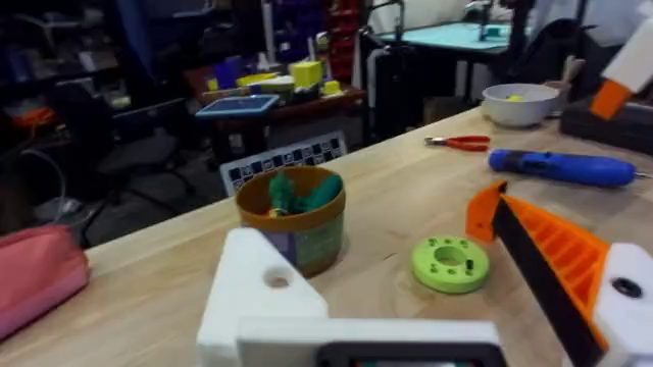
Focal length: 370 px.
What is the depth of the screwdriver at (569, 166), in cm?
58.1
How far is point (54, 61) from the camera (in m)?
3.197
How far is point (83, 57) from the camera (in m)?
3.256
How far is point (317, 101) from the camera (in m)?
1.634
